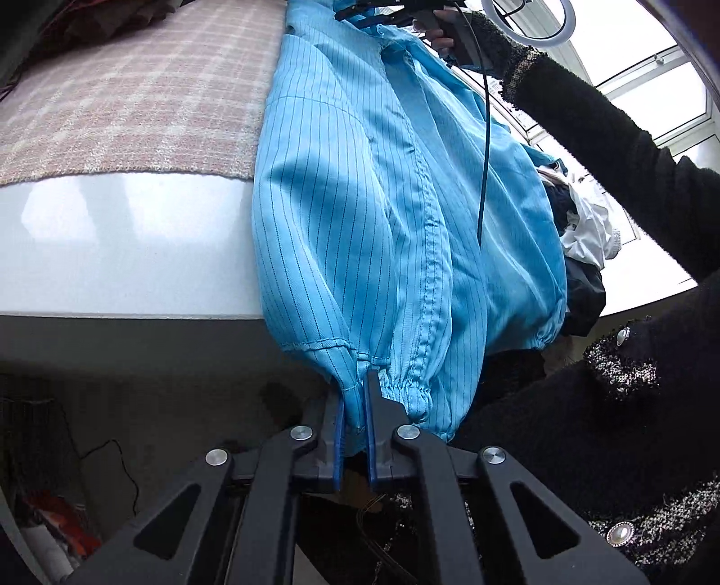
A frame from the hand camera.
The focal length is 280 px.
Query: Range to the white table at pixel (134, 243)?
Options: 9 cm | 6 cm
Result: 9 cm
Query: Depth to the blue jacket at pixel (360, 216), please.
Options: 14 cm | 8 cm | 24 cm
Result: 14 cm
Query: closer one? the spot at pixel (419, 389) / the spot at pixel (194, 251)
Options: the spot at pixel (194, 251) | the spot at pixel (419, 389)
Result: the spot at pixel (194, 251)
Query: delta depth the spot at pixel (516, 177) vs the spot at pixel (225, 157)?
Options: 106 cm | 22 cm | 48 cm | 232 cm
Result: 22 cm
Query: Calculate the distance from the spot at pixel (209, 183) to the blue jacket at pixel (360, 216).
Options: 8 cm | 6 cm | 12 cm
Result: 8 cm
